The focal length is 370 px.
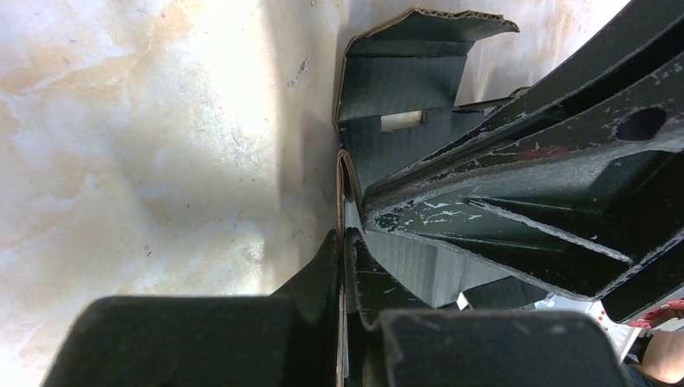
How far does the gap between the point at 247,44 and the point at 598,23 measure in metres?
0.284

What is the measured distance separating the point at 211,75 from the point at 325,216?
75mm

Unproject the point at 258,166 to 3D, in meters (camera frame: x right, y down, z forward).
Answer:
(-0.029, -0.009, 0.127)

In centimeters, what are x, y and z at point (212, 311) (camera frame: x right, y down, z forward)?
(-1.2, 1.1, 3.4)

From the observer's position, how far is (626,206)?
10.9cm

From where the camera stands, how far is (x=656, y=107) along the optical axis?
79 mm

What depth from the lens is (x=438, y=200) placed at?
0.113 metres

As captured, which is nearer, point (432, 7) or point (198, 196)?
point (198, 196)

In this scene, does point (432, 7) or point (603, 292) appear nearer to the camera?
point (603, 292)

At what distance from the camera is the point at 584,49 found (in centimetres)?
10.2

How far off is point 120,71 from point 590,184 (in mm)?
130

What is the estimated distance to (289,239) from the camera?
15.0cm

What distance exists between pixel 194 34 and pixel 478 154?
0.281ft

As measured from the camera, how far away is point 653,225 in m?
0.100

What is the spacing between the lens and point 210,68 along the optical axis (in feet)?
0.342

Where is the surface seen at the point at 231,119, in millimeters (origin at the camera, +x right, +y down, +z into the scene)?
(-34, -23, 114)

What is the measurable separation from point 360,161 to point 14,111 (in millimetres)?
108

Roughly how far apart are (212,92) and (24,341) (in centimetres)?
8.5

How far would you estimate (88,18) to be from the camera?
0.083 m

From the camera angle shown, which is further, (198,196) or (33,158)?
(198,196)

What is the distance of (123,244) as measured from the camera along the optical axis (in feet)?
0.353

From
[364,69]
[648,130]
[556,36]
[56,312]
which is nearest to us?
[648,130]

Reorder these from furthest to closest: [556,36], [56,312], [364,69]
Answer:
[556,36] > [364,69] > [56,312]
